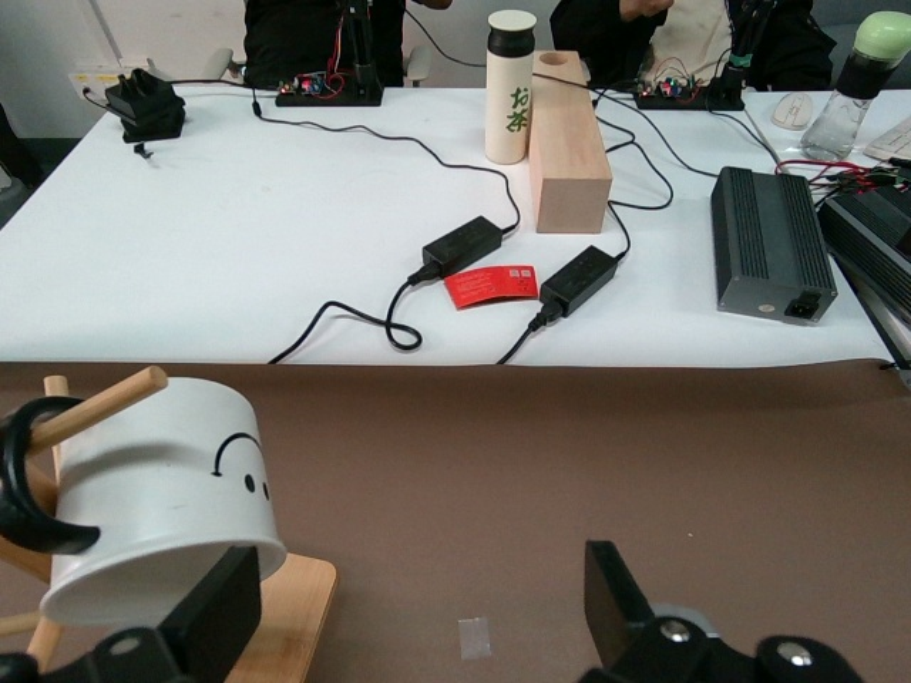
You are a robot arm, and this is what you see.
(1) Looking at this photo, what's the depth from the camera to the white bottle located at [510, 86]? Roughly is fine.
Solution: about 82 cm
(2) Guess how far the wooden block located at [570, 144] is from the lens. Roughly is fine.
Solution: about 78 cm
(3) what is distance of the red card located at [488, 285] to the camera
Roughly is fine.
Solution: about 71 cm
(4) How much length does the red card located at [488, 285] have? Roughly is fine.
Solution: about 12 cm
